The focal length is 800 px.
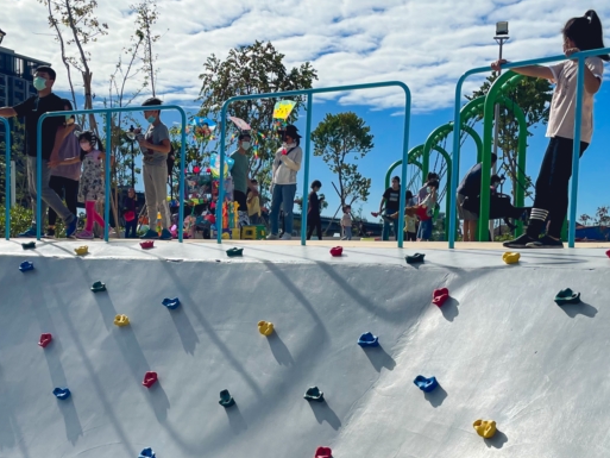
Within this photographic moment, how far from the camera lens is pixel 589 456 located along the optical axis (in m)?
3.58

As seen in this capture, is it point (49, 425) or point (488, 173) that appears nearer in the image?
point (49, 425)

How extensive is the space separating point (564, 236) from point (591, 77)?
4.19 metres

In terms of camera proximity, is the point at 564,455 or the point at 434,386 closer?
the point at 564,455

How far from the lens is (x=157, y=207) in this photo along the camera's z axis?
9.78 m

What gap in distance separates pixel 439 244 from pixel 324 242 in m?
1.25

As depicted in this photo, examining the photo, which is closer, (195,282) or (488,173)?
(195,282)

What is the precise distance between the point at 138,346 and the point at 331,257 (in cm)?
158

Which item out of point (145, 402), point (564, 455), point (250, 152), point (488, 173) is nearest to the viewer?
point (564, 455)

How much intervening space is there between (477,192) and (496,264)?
4.66 metres

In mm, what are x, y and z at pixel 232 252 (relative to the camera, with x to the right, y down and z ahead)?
(-569, 186, 6252)

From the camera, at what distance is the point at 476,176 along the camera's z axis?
30.8ft

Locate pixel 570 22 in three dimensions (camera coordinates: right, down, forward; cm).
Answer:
(170, -133, 567)

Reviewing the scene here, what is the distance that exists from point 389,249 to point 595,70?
5.81 ft

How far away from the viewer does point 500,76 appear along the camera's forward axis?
6.67 m

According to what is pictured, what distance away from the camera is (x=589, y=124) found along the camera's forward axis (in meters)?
5.82

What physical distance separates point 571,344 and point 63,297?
4.14 metres

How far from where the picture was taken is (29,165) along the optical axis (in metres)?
8.53

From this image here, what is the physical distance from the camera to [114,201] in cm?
1658

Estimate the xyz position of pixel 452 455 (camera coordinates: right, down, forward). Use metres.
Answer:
(0.73, 1.13, 4.04)

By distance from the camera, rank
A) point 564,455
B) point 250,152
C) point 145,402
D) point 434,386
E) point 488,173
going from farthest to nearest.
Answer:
point 250,152
point 488,173
point 145,402
point 434,386
point 564,455

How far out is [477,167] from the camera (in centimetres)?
935

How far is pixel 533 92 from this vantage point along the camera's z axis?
22.8 metres
